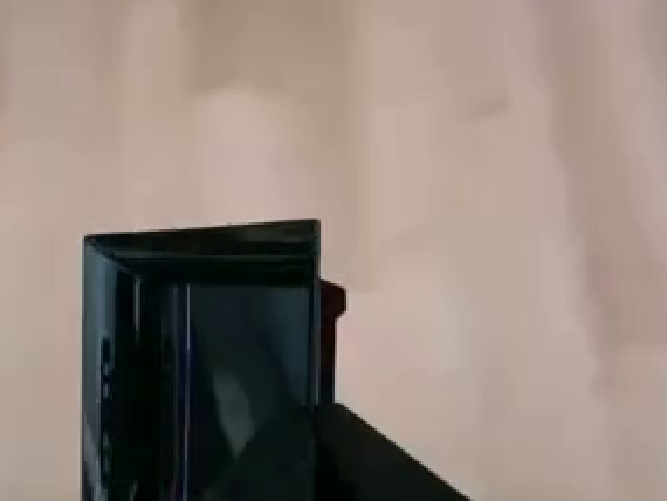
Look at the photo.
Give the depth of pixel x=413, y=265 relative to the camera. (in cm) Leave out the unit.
38.4

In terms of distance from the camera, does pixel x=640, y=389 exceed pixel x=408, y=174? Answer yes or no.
No.

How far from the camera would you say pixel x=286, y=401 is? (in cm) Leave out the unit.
12.7

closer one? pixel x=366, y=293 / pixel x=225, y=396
pixel x=225, y=396

